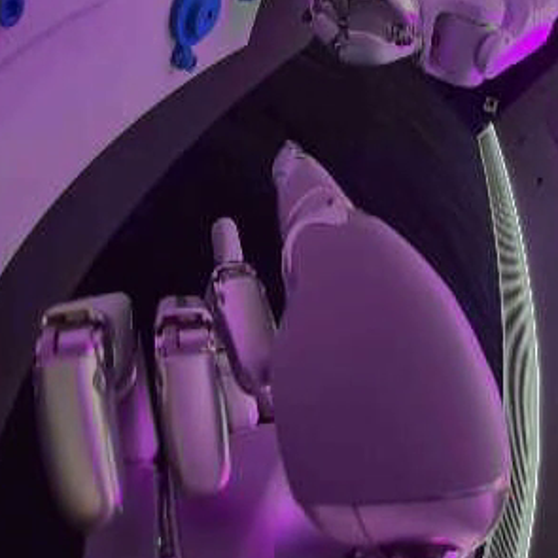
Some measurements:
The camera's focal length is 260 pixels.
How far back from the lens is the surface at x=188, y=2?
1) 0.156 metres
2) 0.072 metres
1) 0.156 metres

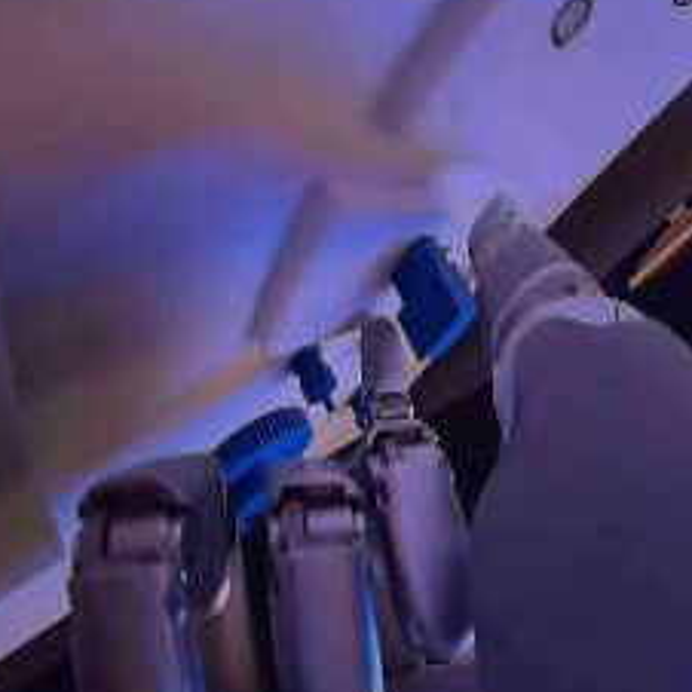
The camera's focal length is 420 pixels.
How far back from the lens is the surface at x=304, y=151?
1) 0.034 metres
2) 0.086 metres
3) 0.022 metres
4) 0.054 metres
2) 0.086 metres

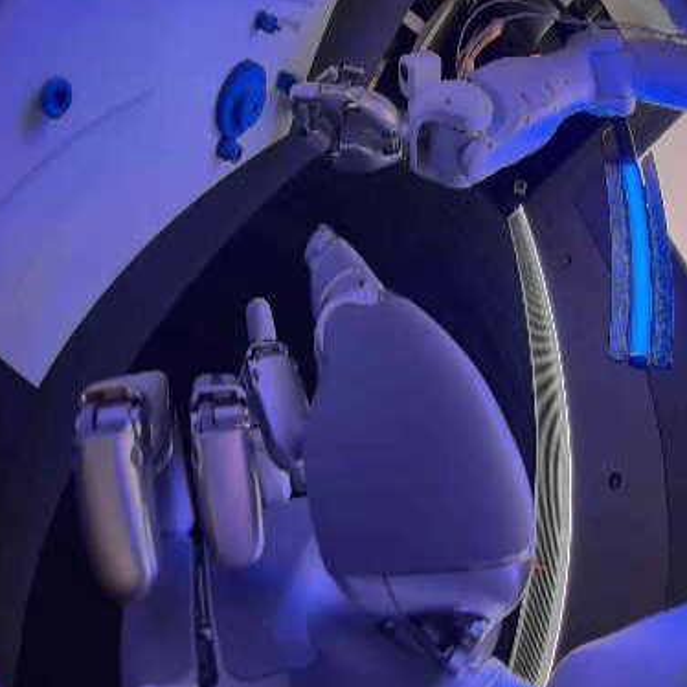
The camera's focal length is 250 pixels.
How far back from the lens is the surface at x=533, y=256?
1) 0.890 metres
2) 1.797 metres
2) 1.797 metres

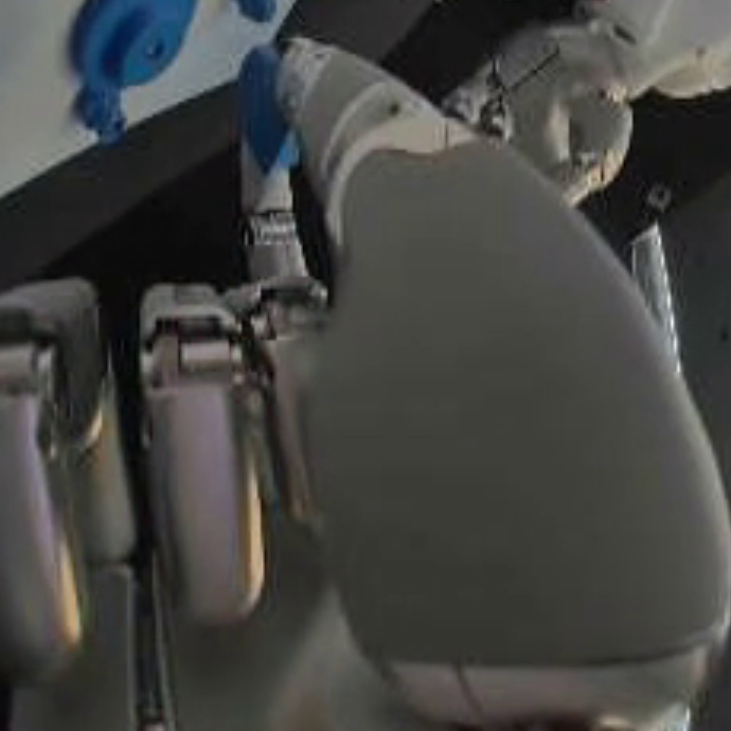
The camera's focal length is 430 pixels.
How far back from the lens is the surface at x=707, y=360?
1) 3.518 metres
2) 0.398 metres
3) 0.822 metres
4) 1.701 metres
4) 1.701 metres

